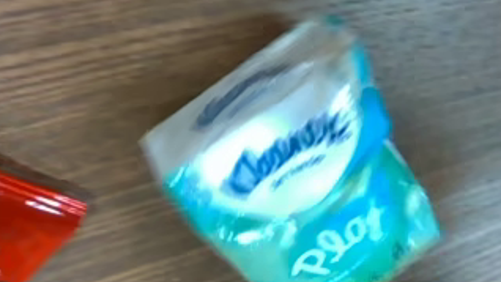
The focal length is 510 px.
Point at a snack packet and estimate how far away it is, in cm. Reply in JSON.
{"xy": [279, 166], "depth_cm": 10.1}
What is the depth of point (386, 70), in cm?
14.6
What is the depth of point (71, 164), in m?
0.12
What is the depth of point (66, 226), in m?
0.12
